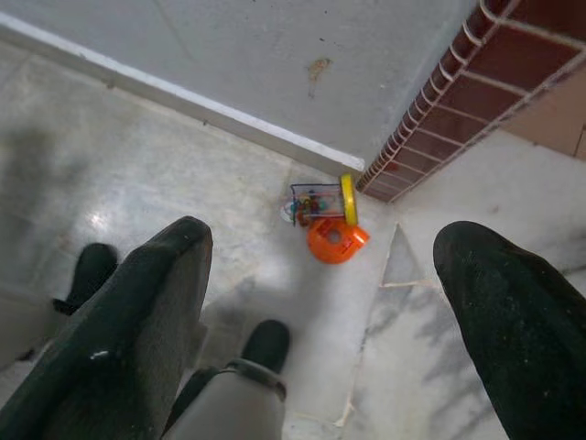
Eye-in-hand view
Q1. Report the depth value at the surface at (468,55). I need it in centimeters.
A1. About 23.3 centimeters

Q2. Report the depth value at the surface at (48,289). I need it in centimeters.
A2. About 65.1 centimeters

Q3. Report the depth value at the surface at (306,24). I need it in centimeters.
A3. About 32.5 centimeters

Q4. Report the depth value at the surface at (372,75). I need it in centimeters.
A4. About 35.5 centimeters

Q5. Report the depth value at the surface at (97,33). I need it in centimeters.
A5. About 52.9 centimeters

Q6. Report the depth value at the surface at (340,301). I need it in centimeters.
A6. About 64.4 centimeters

